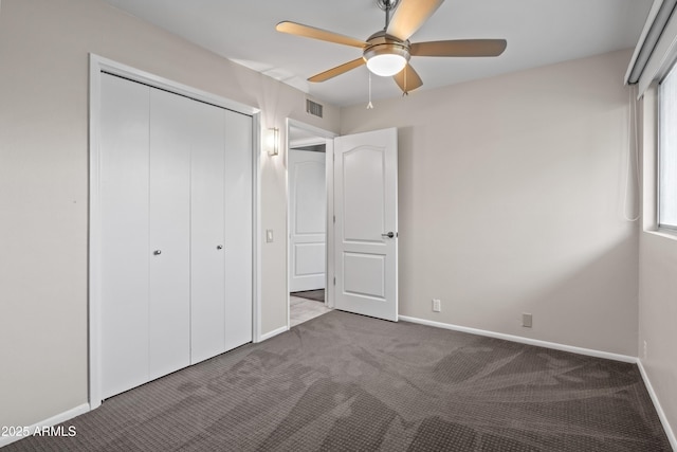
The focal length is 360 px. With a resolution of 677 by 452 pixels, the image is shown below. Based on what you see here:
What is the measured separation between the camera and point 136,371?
2.46 metres

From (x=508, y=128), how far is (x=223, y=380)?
10.7 feet

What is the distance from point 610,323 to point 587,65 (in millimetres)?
2161

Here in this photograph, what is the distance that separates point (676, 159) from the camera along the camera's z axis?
2.19 m

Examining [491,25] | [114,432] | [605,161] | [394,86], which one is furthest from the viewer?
[394,86]

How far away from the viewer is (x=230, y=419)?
209cm

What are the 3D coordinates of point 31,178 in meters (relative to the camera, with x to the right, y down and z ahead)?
(-1.67, -0.26, 1.93)

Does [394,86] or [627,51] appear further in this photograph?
[394,86]

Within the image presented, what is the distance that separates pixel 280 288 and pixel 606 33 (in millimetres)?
3416

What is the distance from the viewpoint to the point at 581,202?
9.96 ft

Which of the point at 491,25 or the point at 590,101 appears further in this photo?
the point at 590,101

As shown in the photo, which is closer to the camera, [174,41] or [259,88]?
[174,41]

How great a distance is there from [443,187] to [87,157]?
3.07 metres

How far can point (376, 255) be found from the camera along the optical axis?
410 cm

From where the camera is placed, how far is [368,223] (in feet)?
13.6

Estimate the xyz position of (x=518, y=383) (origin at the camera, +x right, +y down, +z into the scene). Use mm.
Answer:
(1280, 1119, 2521)

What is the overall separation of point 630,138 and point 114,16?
12.7 ft

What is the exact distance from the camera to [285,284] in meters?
3.67

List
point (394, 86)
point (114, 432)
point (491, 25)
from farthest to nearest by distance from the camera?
1. point (394, 86)
2. point (491, 25)
3. point (114, 432)

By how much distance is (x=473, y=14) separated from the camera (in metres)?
2.32

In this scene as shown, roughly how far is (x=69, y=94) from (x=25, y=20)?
39cm

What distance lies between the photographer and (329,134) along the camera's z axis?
4309mm

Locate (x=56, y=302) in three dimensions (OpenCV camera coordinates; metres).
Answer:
(-1.62, 0.44, 2.04)
